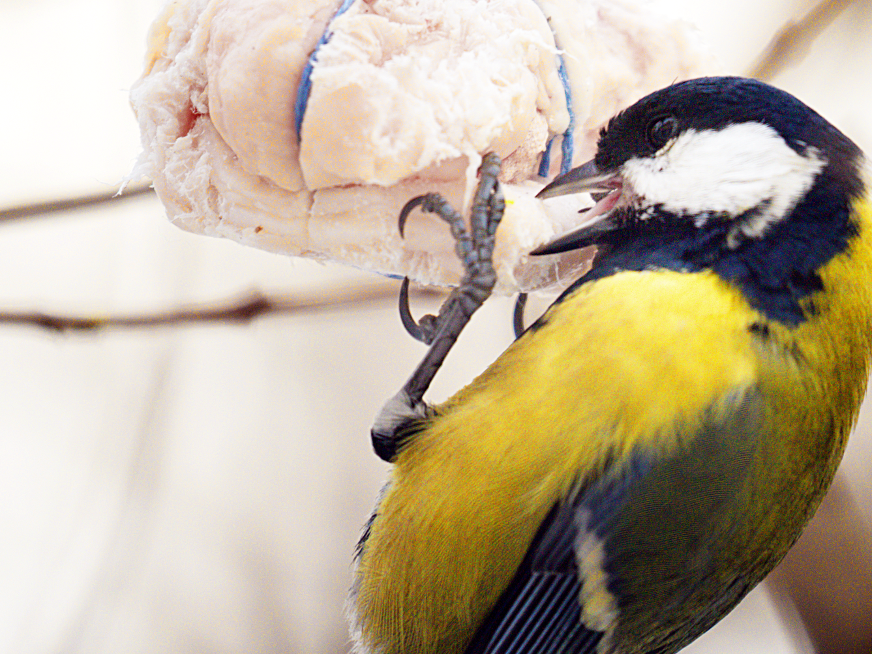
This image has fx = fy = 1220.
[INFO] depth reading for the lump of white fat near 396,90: 5 in
